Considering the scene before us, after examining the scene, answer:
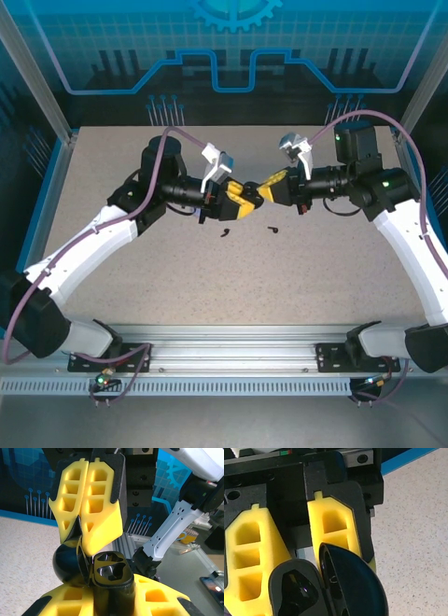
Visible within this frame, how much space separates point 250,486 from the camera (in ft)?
0.452

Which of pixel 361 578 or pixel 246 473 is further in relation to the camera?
pixel 246 473

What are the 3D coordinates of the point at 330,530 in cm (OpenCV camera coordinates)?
(-0.2, -0.1, 13.0)

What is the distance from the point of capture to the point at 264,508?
0.129 metres

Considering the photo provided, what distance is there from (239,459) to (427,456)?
0.682 meters

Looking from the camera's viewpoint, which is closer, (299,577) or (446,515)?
(299,577)

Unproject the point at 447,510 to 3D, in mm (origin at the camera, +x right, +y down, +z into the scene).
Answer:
(245, -48, 581)

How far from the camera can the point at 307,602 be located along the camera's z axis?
10.6 centimetres

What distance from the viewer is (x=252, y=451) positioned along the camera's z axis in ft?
0.493

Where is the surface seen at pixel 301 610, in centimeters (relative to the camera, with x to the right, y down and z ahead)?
(-1.3, 3.0, 10.6)

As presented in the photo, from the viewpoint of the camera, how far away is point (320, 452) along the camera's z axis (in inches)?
5.48

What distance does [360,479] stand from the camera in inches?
6.21

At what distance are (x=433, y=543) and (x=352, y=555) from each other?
47.8cm

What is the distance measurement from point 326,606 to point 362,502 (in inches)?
1.94

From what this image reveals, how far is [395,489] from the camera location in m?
0.701

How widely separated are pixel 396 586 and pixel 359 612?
0.446 m

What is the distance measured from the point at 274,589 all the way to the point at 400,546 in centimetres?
49.1

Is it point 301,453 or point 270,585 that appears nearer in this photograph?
point 270,585

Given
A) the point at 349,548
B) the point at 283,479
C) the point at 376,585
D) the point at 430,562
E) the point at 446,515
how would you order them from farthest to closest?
the point at 446,515 → the point at 430,562 → the point at 283,479 → the point at 349,548 → the point at 376,585

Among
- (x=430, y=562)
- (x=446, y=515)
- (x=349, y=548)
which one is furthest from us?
(x=446, y=515)

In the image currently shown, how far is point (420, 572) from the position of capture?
0.509 metres

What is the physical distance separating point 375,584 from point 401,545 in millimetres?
496

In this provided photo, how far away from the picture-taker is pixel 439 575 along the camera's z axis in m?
0.487
